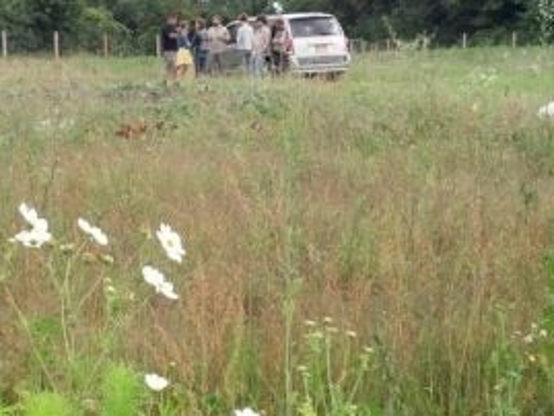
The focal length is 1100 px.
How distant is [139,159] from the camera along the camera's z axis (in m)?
6.65

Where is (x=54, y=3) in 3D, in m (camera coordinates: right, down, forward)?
(-12.29, -11.32, 60.73)

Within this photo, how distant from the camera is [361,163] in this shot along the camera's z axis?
22.1ft

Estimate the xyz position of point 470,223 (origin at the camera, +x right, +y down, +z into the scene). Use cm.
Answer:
(84, 7, 482)

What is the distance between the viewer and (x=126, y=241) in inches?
190

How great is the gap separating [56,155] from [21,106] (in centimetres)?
346

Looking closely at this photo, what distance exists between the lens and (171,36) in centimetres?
2087

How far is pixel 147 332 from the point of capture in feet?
11.2

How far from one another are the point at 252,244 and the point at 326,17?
1760 cm

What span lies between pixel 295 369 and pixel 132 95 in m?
8.89

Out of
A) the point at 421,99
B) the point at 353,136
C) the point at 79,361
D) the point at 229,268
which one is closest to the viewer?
the point at 79,361

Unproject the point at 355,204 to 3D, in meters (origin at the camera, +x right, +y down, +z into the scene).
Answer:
(0.38, -0.01, 5.32)

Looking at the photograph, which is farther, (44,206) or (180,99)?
(180,99)

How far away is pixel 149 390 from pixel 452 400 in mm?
892

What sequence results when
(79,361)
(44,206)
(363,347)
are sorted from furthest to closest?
(44,206)
(363,347)
(79,361)

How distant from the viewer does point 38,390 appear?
2778 mm

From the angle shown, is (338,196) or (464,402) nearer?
(464,402)

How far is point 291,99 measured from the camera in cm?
1012

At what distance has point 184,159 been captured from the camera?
22.2 feet

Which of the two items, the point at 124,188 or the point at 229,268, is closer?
the point at 229,268

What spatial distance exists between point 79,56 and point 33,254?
82.6 feet

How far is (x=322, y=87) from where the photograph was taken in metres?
12.3

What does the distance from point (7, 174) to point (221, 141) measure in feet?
7.03
